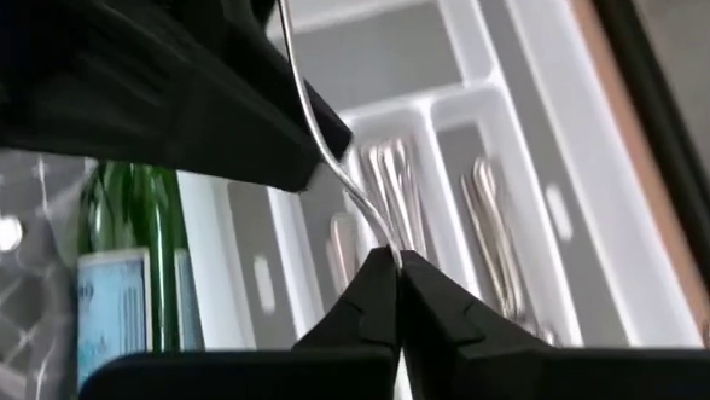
- How far does the surface at <420, 306> lie from the point of view of this shot (inches)? Answer in a sentence.
- In this image, the depth of the surface at <420, 306> is roughly 3.0 inches.
- From the camera, how far is the surface at <616, 71> (inches)? Answer in a sentence.
- In camera coordinates, the surface at <616, 71> has a depth of 12.8 inches.
- how far away is the surface at <155, 239> from the camera in this shot
(Unit: inches) Answer in a sentence.
- By my estimate, the surface at <155, 239> is 10.2 inches from the camera.
- What distance separates the surface at <595, 98> from the camera (inches)? Answer in a sentence.
- The camera is separated from the surface at <595, 98> by 10.8 inches.
- Which one's further back, the surface at <481, 273> or the surface at <269, 94>? Answer in a sentence.
- Comparing the surface at <269, 94> and the surface at <481, 273>, the more distant object is the surface at <481, 273>.
